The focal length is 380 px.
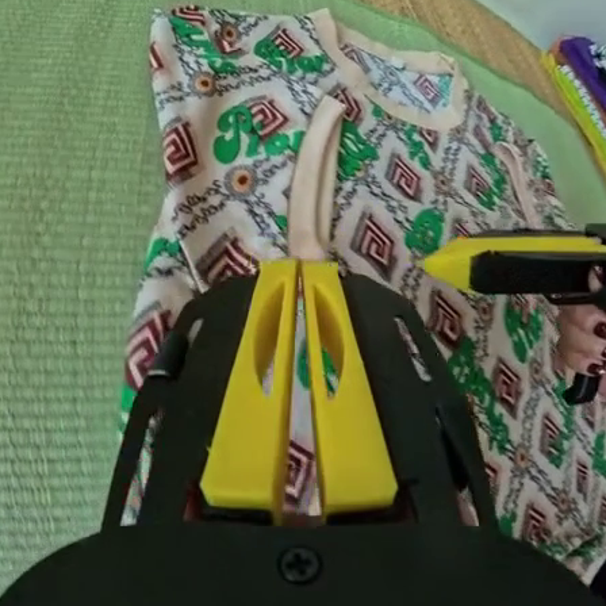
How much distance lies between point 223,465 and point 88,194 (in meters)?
0.215

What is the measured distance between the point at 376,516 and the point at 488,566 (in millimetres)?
22

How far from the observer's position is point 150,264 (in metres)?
0.213

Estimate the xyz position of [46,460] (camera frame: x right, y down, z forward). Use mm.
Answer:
(-133, 84, 164)

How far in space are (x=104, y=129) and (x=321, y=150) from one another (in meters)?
0.164

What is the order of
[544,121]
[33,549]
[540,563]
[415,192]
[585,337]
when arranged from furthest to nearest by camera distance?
[544,121], [415,192], [585,337], [33,549], [540,563]

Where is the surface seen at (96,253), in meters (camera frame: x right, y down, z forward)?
(-0.124, -0.028, 0.208)

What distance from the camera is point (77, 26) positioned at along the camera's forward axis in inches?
9.32

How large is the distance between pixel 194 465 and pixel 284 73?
32.4cm

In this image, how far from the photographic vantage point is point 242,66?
27.6 centimetres

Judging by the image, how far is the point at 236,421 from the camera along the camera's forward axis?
0.075 m

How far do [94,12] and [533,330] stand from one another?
522 mm

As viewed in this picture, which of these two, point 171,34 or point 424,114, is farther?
point 424,114

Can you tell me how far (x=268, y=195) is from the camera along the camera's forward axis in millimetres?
259

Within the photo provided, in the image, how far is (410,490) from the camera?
6.4 cm

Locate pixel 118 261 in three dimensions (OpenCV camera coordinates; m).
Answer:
(-0.111, -0.024, 0.212)

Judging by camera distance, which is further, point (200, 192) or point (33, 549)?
point (200, 192)

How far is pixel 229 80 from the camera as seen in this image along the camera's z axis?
0.878 feet

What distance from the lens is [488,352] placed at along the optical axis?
0.308m

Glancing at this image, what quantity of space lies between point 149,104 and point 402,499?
29.2cm

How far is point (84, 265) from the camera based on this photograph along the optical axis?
0.666ft

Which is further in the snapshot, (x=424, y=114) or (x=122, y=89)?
(x=424, y=114)

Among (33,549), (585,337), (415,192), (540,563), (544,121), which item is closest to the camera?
(540,563)
